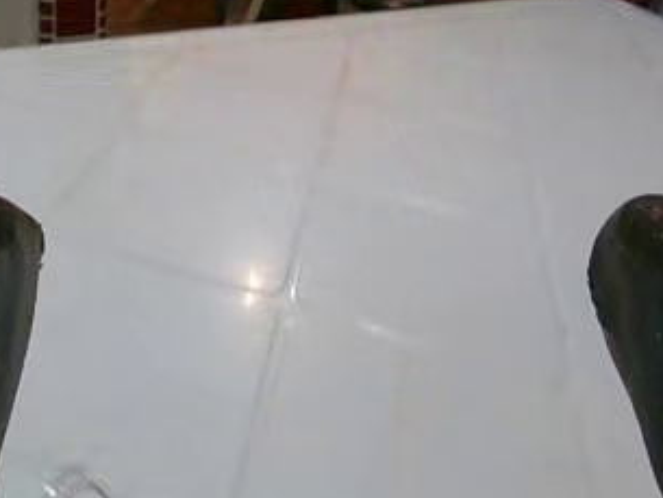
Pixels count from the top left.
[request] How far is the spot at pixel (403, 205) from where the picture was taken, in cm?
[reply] 43.8 centimetres.
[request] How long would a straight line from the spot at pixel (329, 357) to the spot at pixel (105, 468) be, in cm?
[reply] 9.6 centimetres.
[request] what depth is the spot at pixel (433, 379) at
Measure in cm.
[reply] 33.1 centimetres.
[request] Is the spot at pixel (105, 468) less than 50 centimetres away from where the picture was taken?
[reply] Yes.
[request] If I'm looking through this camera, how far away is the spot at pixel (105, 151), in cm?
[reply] 44.2 centimetres.
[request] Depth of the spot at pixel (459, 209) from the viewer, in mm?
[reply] 442 millimetres.
